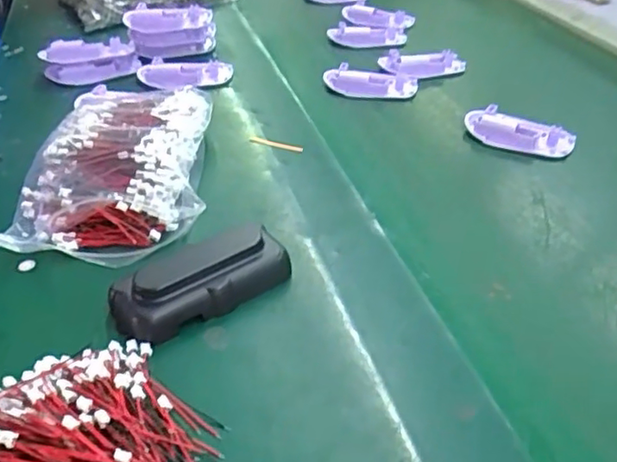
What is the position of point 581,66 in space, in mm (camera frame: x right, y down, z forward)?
(327, -197, 728)

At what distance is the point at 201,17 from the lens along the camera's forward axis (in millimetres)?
676

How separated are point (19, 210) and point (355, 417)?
0.931ft

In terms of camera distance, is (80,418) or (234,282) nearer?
(80,418)

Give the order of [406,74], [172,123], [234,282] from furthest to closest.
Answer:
[406,74] > [172,123] > [234,282]

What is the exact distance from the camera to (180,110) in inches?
19.97

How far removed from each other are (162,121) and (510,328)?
30.7 cm

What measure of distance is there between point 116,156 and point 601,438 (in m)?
0.361

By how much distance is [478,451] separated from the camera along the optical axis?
0.289m

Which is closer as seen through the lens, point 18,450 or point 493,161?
point 18,450

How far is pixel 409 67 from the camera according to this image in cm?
64.6

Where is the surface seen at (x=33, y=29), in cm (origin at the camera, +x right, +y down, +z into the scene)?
(-39.4, -28.9, 88.9)

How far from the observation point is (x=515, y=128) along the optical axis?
0.525 m

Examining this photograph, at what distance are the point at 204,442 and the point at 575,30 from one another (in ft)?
2.233

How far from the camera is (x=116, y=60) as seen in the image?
0.652 metres

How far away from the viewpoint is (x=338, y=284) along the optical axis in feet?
1.277

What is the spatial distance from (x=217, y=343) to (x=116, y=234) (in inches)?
4.94

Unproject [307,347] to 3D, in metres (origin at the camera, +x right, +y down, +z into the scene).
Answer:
(0.000, 0.066, 0.348)

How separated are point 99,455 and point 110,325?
9.8cm

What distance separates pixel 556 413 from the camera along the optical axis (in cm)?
31.0

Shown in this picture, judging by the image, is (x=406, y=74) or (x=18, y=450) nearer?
(x=18, y=450)

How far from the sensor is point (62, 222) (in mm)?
430

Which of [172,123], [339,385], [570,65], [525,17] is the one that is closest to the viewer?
[339,385]
